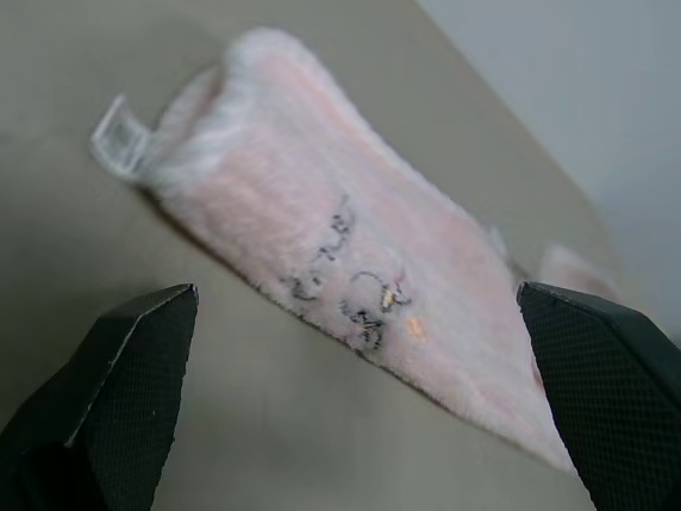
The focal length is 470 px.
Which would the camera see as farther away: the small white loop tag @ (120, 136) or the small embroidered motif @ (353, 294)? The small embroidered motif.
Give me the direct distance from the small white loop tag @ (120, 136) to the small embroidered motif @ (353, 294). Roughly is fine. Roughly 3 in.
Is the small white loop tag @ (120, 136) more than 1 in wide, edge to edge? Return a boolean. False
